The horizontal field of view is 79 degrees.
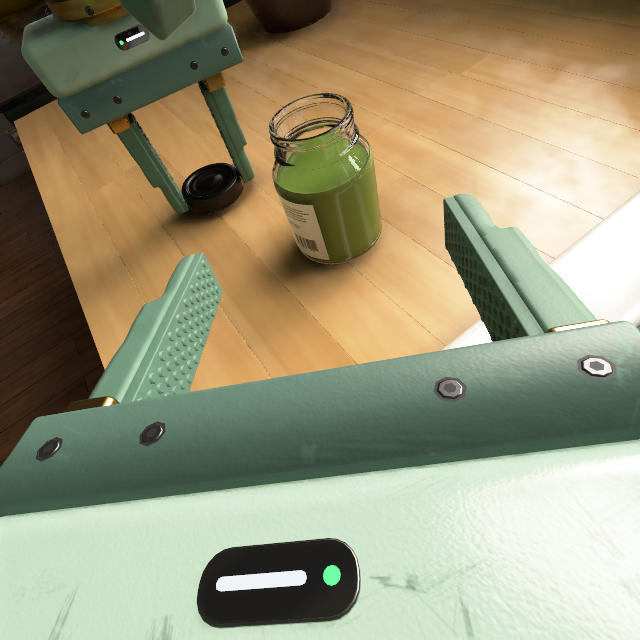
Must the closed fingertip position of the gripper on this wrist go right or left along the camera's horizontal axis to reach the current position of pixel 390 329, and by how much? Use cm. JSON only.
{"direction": "right", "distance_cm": 3.9}

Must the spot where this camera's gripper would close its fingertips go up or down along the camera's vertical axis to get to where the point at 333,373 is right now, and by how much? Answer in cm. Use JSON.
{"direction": "down", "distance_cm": 3.7}

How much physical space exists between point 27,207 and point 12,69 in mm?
2004

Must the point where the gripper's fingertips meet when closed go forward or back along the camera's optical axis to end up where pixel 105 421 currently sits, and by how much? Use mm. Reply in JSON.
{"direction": "back", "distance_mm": 78}

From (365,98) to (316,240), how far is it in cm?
21.1

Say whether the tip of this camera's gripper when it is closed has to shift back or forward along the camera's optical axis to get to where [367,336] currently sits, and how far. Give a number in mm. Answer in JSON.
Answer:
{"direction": "forward", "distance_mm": 70}

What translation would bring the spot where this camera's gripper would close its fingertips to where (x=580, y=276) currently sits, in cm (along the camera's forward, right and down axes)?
(4.2, 12.9, 0.6)

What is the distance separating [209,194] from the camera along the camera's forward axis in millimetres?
306

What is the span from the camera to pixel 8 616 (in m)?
0.048

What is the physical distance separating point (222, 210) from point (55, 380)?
154.4 cm

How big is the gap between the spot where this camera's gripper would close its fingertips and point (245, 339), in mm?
109

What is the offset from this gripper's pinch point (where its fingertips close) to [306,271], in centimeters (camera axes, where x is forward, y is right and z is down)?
(10.9, -1.0, -0.5)

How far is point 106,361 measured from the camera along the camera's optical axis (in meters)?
0.256

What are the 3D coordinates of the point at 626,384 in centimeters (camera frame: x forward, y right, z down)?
(5.3, 4.2, 0.9)

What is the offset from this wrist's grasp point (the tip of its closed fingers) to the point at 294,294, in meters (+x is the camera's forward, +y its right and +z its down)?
(0.100, -0.018, 0.011)

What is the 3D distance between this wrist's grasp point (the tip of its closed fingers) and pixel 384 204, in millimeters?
147

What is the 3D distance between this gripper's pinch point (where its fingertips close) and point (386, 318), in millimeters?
87

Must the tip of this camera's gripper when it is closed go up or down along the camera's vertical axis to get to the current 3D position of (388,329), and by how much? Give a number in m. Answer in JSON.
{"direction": "down", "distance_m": 0.033}

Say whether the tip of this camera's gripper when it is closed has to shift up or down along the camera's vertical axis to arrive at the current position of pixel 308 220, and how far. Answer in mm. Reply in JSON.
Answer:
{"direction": "up", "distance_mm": 30}

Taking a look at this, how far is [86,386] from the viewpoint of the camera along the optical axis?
1.444 meters
